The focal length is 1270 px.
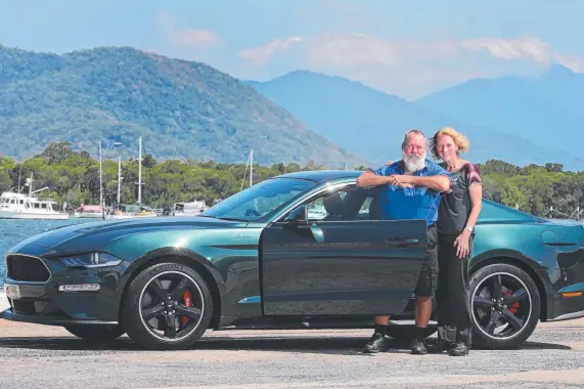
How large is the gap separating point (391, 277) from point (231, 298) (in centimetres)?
121

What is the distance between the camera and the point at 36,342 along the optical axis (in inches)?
390

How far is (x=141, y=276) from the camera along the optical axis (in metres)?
9.29

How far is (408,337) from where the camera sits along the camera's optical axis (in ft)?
34.8

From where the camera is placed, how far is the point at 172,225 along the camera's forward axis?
9.49 m

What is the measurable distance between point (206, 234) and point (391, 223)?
139 cm

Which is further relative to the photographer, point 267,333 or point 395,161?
point 267,333

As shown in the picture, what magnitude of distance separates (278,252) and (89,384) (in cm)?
239

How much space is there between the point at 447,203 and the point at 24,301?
327 cm

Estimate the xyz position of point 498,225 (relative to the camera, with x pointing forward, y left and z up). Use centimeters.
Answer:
(1029, -168, -25)

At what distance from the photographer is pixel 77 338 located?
10.4 meters

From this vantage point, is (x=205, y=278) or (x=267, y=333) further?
(x=267, y=333)

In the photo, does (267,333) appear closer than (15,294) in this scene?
No

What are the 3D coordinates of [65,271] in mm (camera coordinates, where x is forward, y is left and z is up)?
(9223, 1645, -562)

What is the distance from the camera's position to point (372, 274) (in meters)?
9.50

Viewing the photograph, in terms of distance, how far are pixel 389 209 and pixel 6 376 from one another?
3260 mm

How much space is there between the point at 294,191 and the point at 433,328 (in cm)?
153

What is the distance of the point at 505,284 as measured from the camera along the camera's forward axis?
403 inches

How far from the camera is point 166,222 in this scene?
31.3 feet

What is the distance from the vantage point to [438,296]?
31.9 feet

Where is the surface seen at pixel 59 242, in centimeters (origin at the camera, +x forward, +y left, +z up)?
(938, 172, -35)
